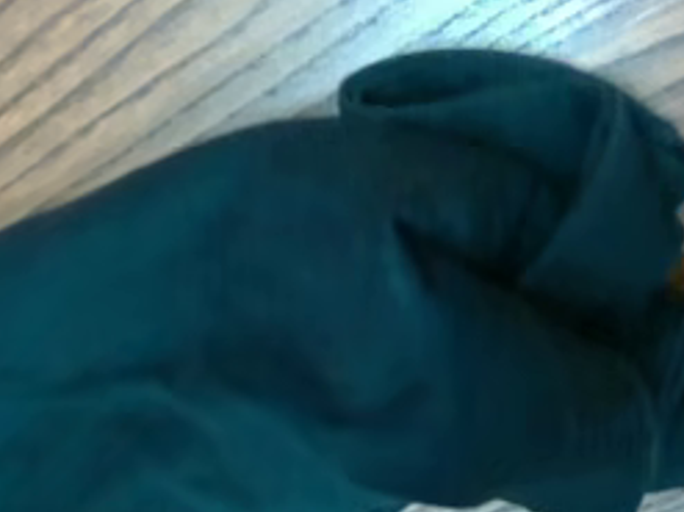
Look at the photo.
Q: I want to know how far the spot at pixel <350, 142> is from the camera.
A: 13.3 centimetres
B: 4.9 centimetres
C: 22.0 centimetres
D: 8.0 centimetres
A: C
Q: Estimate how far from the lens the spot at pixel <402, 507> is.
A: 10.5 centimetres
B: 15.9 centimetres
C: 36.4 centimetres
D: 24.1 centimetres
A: D
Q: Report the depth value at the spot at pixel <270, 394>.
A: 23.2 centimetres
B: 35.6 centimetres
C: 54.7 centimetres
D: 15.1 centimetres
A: A
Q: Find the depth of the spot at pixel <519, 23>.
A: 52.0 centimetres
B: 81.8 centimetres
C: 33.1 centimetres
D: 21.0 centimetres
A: D
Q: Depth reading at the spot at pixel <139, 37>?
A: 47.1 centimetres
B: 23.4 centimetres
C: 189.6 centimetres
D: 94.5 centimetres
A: B
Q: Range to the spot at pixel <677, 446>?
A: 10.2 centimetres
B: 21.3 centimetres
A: B
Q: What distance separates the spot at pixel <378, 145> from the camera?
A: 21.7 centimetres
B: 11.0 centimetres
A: A
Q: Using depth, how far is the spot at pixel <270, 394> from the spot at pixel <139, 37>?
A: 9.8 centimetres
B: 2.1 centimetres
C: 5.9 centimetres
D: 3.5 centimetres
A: A
